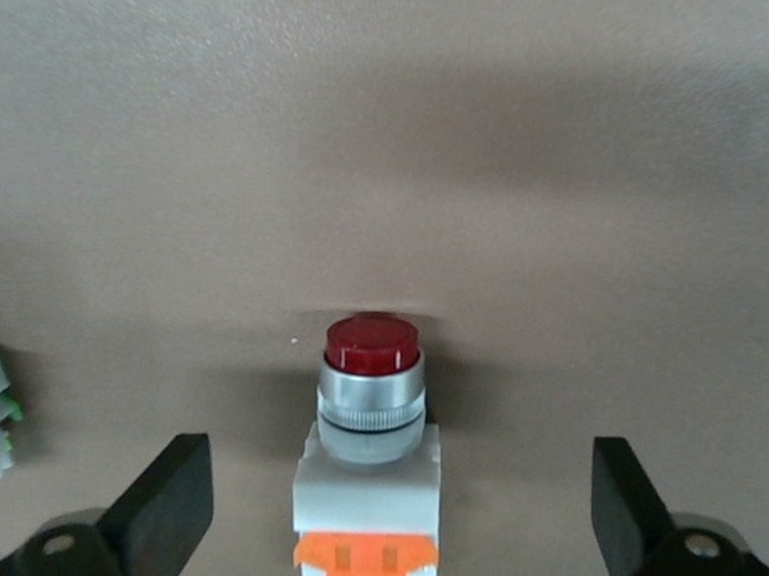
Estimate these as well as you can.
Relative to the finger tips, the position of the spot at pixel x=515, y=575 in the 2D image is lower.
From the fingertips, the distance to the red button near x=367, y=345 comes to 35mm.
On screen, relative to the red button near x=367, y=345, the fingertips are lower.
